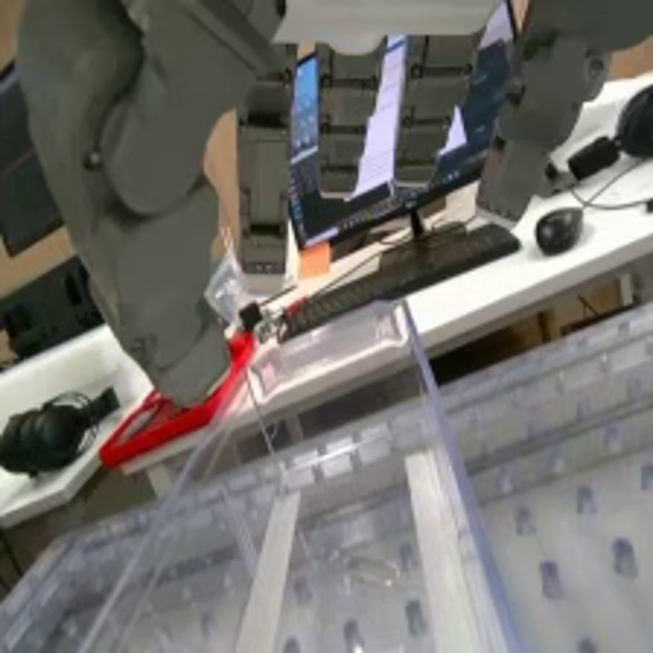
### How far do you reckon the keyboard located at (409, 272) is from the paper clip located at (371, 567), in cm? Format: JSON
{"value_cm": 61.4}

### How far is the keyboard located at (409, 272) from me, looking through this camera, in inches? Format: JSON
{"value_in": 29.5}

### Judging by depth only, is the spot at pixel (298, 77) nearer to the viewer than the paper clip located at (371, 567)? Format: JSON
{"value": false}

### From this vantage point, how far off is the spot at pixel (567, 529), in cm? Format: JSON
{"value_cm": 14.7}

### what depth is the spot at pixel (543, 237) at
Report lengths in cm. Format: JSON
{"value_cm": 57.8}

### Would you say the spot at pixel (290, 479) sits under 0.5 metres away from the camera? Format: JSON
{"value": true}

